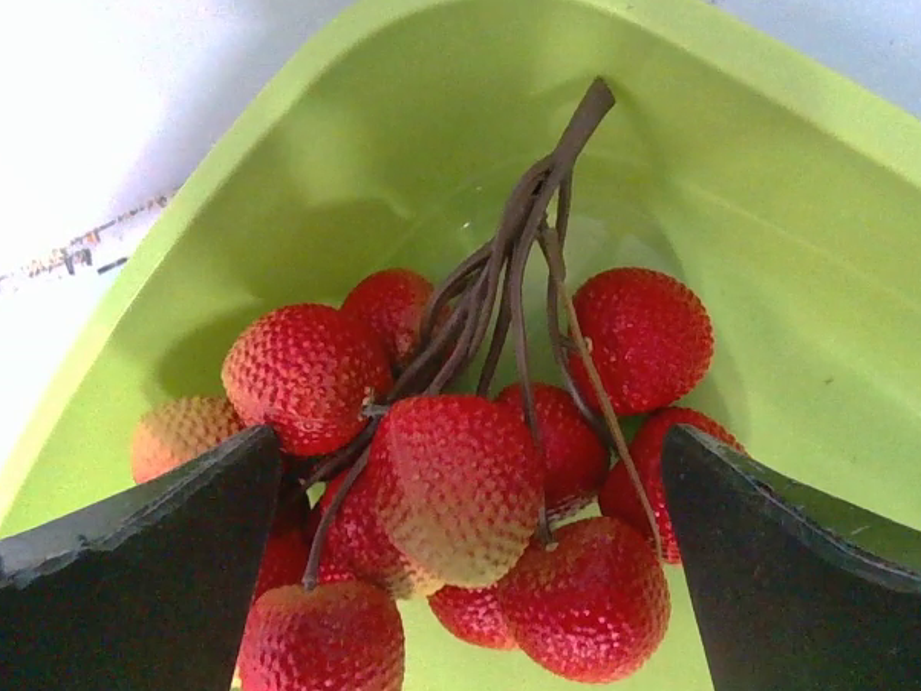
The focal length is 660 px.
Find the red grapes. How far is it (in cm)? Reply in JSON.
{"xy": [306, 375], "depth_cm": 14.7}
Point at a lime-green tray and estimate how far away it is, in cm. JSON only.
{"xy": [889, 254], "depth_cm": 12.3}
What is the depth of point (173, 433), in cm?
15.5
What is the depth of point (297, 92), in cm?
14.1
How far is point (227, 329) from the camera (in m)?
0.175
